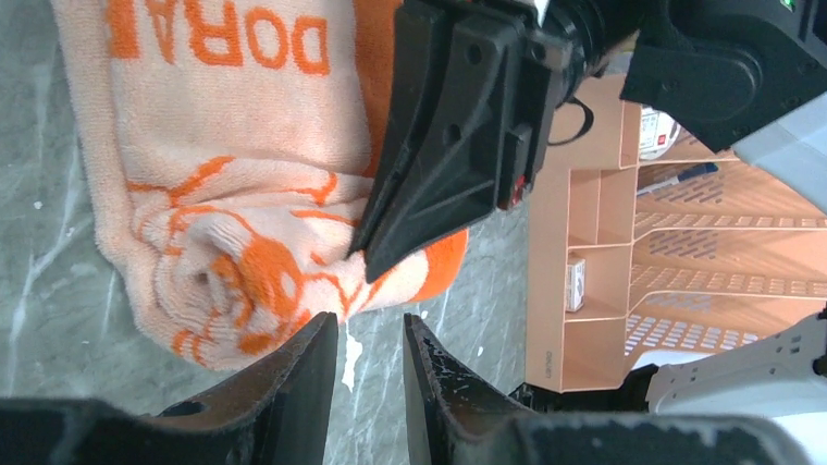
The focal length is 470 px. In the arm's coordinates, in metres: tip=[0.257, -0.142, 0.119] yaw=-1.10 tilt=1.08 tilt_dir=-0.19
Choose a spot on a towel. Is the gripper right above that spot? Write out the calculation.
Towel: pixel (233, 89)
Spot straight below the gripper: (295, 303)
Error right in the picture ≈ 0.009 m (measured parallel to the ground, though from here the point appears left of the landing spot)
Error up in the picture ≈ 0.086 m
Picture right, in the arm's axes = (cos(yaw), sin(yaw)) = (cos(-1.10), sin(-1.10)) = (0.454, -0.891)
Picture up, in the arm's axes = (-sin(yaw), cos(yaw)) = (0.891, 0.454)
Move = error right × picture right + error up × picture up = 0.009 × (0.454, -0.891) + 0.086 × (0.891, 0.454) = (0.081, 0.031) m
New position = tip + move = (0.257, -0.142) + (0.081, 0.031) = (0.338, -0.111) m
Distance to move = √(0.081² + 0.031²) = 0.087 m
Lined up (within 0.02 m)? 0.087 ≥ 0.02, so no
